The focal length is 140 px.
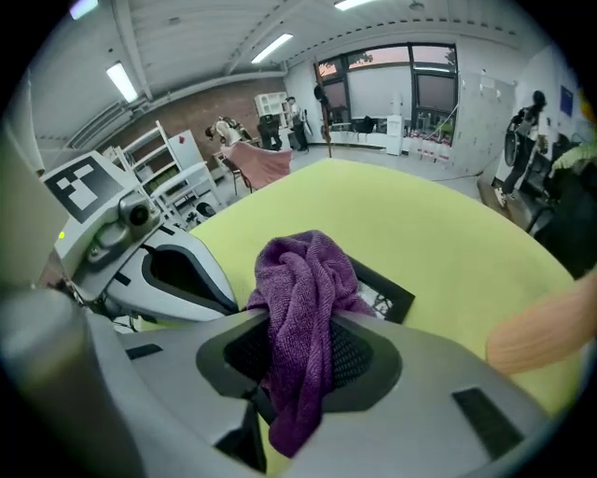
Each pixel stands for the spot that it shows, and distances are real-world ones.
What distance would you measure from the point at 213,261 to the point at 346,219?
190 millimetres

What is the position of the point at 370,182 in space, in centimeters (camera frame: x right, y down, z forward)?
(15.7, -12.4, 27.9)

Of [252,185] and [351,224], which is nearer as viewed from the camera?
[351,224]

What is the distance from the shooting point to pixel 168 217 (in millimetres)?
1479

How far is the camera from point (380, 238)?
0.177 m

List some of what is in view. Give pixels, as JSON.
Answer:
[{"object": "purple cloth", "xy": [300, 270]}]

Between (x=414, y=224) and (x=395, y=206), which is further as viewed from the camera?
(x=395, y=206)

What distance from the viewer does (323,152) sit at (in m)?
3.254

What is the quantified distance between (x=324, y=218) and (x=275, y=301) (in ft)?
0.548

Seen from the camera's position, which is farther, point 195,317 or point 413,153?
point 413,153

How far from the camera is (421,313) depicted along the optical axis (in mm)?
103

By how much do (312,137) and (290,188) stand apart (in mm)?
4797

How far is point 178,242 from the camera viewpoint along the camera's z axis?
11.0 centimetres

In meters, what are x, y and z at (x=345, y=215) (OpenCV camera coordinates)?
(0.076, -0.039, 0.223)

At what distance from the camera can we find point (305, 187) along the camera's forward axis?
315 millimetres

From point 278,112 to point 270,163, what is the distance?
3.509 meters

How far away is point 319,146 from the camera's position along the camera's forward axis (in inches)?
151.37

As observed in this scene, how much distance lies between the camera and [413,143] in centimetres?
207.8
